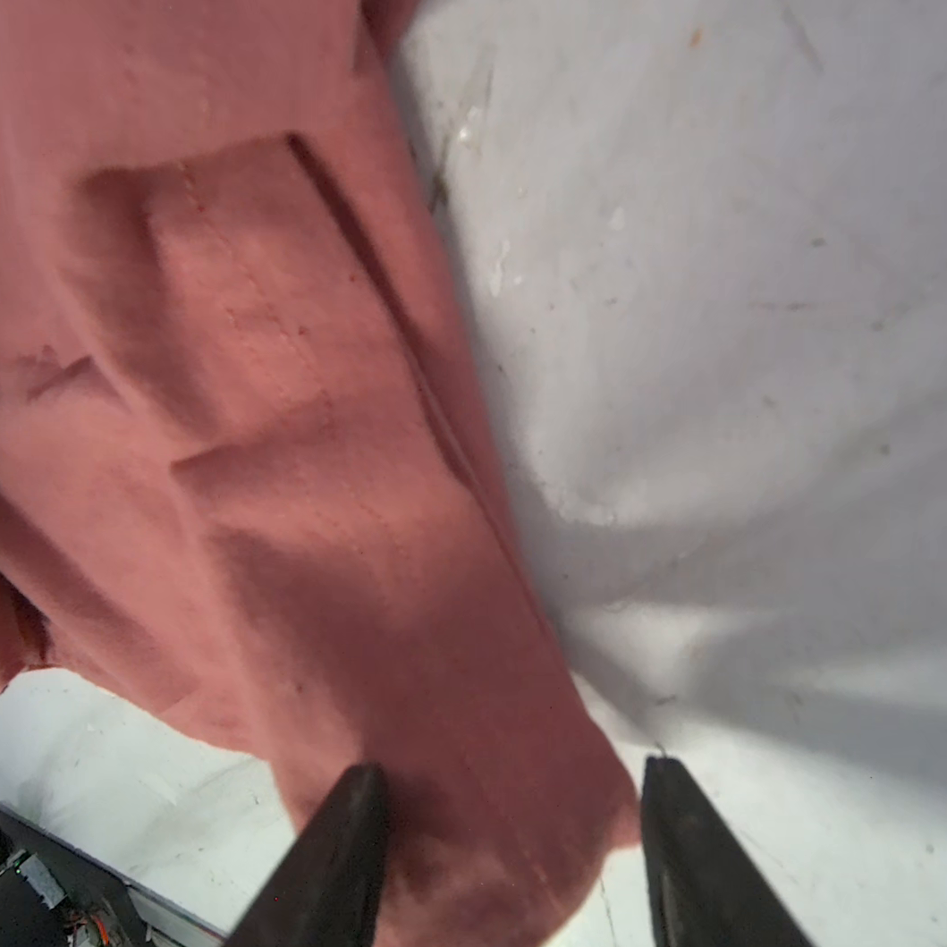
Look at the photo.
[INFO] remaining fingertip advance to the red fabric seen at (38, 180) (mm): 23
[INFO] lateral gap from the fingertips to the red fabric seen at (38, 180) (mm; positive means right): -59
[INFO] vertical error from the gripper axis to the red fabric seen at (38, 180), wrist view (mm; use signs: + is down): -82
